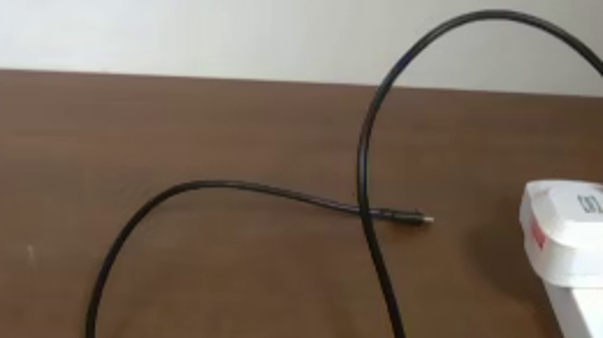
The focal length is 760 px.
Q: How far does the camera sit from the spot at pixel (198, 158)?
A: That's 505 millimetres.
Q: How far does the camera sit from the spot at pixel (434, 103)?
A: That's 601 millimetres.
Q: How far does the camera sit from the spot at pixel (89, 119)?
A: That's 550 millimetres.
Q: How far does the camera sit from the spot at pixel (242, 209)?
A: That's 453 millimetres.
